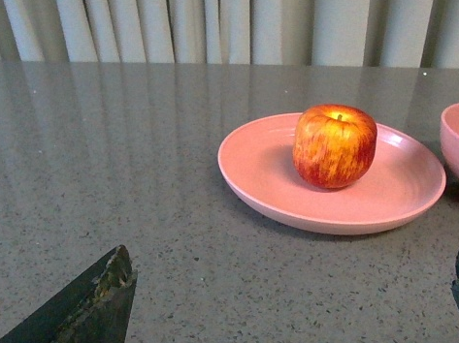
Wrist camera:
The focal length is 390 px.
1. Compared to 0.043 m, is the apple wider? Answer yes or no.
yes
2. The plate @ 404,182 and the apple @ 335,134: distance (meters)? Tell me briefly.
The direct distance between the plate @ 404,182 and the apple @ 335,134 works out to 0.091 m.
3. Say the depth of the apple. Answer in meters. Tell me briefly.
The depth of the apple is 0.298 m.
